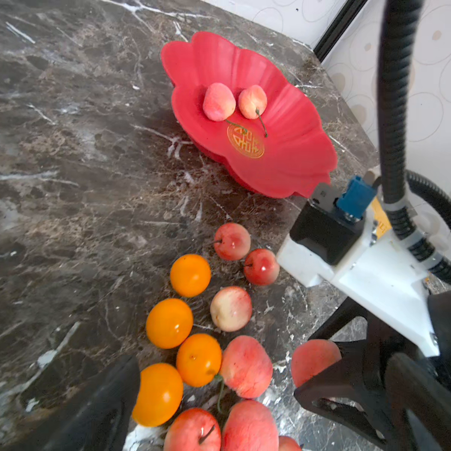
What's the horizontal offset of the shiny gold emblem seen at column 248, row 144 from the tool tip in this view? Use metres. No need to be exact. 0.02 metres to the left
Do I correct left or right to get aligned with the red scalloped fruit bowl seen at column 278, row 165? Right
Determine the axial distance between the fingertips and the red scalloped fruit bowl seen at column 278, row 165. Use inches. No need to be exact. 12 inches
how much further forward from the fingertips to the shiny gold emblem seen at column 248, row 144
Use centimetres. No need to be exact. 30 centimetres
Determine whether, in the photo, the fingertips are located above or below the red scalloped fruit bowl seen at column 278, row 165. Below
